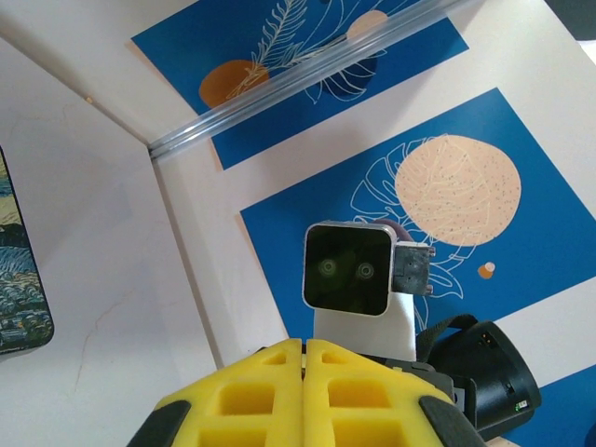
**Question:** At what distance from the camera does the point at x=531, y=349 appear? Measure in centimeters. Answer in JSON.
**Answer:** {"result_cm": 64.1}

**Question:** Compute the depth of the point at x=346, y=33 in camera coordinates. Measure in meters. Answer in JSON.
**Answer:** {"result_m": 0.825}

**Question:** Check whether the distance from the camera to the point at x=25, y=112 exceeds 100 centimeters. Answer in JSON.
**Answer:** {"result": false}

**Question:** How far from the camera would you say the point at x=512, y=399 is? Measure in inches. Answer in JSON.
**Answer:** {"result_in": 8.2}

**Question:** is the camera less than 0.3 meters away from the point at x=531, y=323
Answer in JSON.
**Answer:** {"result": false}

